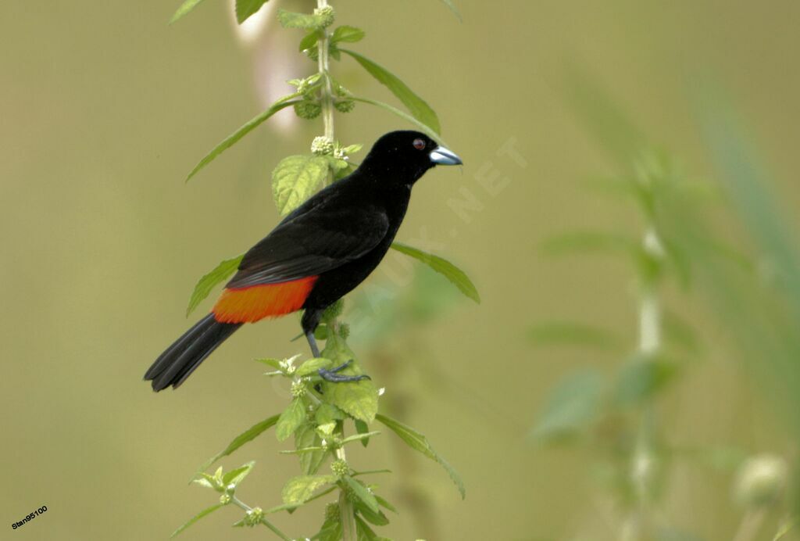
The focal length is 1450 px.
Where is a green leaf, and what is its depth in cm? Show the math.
Location: (244, 131)
Edges: (187, 176), (298, 92)
Apparent size = √((298 - 187)² + (176 - 92)²) = 139 px
Actual size ≈ 5.1 cm
Depth = focal length × actual size / apparent size = 1450 × 5.1 / 139 = 53.2 cm
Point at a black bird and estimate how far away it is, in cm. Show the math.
Location: (312, 254)
Edges: (157, 391), (440, 145)
Apparent size = √((440 - 157)² + (391 - 145)²) = 375 px
Actual size ≈ 16.4 cm
Depth = focal length × actual size / apparent size = 1450 × 16.4 / 375 = 63.4 cm
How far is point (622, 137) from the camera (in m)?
0.40
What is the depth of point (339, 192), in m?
0.66
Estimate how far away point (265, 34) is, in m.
0.80
